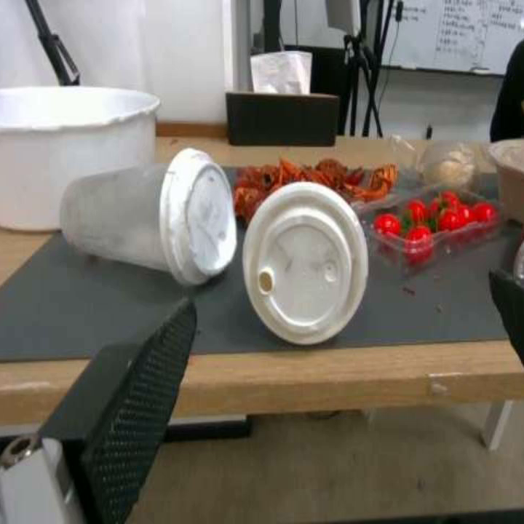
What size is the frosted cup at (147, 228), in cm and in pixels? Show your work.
Actual span ≈ 15.1 cm
Edge pixels: (78, 248), (232, 205)
Apparent span = √((232 - 78)² + (248 - 205)²) = 160 px
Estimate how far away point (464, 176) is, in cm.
51.2
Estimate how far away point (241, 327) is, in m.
0.286
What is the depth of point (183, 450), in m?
1.116
